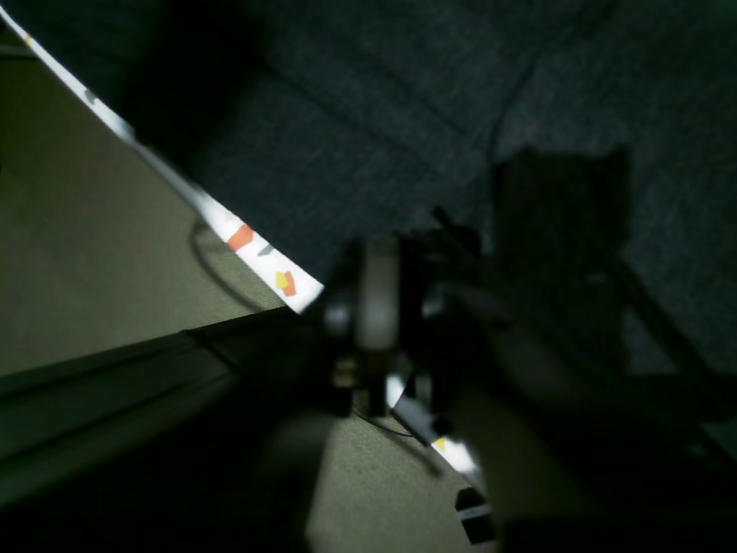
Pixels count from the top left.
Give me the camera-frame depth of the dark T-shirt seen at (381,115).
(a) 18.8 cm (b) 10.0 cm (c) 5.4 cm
(a)
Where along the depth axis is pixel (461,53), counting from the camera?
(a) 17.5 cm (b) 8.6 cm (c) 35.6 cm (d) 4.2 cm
(a)
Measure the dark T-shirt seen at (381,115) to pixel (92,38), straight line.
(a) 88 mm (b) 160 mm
(b)
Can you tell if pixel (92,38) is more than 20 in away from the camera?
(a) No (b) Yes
(a)
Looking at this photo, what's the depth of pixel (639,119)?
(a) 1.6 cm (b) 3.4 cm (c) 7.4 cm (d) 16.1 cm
(d)
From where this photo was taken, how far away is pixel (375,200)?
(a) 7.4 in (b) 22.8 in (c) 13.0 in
(a)
